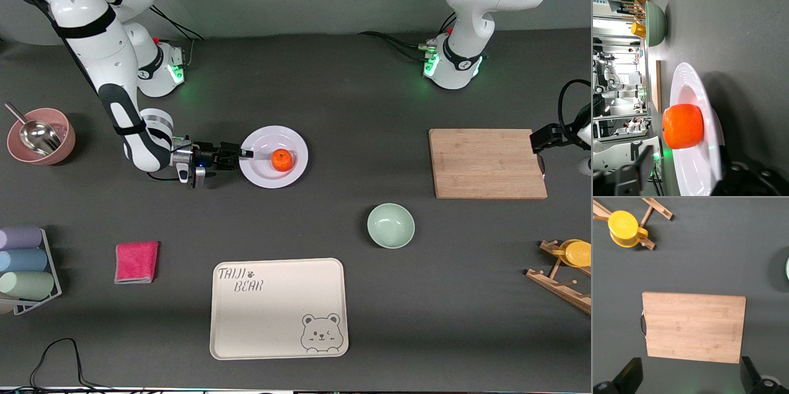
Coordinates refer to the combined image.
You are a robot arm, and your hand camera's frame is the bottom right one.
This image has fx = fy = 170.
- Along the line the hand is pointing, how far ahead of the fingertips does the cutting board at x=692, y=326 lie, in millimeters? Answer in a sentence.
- In the gripper's forward direction, the gap from the tips to the cutting board at x=692, y=326 measures 394 millimeters.
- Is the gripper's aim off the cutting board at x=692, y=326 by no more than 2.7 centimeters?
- nope
